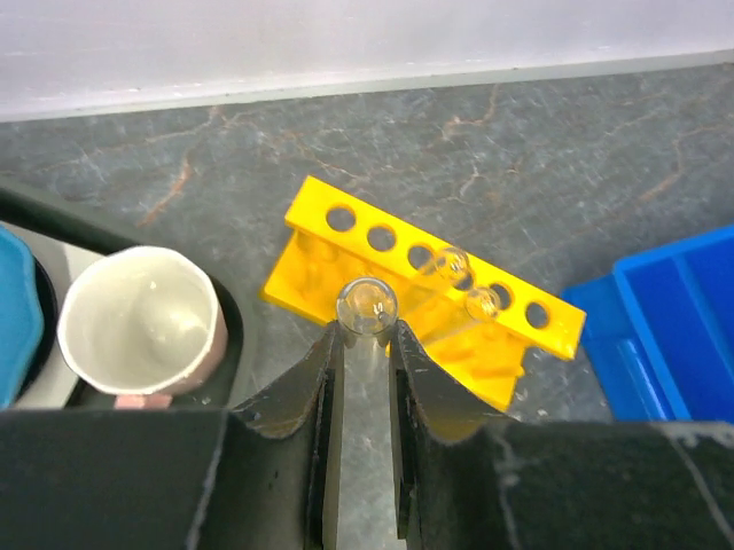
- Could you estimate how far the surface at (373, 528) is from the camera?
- roughly 345 millimetres
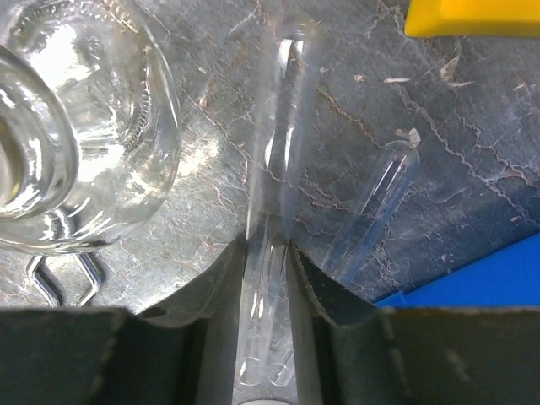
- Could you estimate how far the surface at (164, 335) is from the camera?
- roughly 43 millimetres
